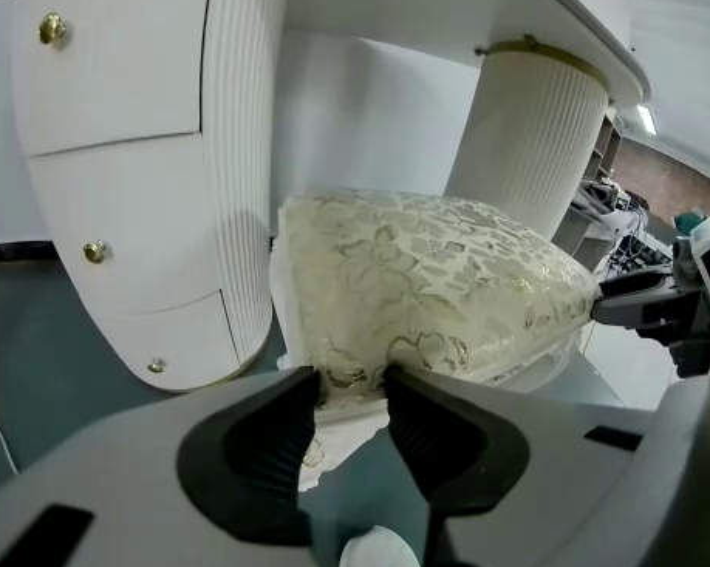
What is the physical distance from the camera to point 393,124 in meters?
0.572

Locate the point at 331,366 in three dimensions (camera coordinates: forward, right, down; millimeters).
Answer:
(101, -10, 37)

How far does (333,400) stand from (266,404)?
39 millimetres

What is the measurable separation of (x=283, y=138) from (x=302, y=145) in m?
0.056

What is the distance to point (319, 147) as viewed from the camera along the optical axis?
58.2cm

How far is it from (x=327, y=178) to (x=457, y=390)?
2.246ft

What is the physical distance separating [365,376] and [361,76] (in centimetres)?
68.3

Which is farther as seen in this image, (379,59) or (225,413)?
(379,59)

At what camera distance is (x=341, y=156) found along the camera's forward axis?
61.4 centimetres

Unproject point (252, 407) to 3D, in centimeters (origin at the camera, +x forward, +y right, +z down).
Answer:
(6.7, -3.1, 3.9)

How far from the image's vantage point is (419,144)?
0.599 m

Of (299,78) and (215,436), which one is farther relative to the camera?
(299,78)

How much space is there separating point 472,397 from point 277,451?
6.9 centimetres

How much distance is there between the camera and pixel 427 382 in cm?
8.5

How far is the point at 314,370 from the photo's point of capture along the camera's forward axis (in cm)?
9.9

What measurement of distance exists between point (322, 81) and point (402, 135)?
27.5 cm

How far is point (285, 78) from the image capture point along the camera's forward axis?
0.429 meters

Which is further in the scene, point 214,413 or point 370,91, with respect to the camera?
point 370,91

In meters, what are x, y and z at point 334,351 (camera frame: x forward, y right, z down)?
(0.103, -0.009, 0.030)

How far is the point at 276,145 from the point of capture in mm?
544

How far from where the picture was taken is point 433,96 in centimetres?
51.1
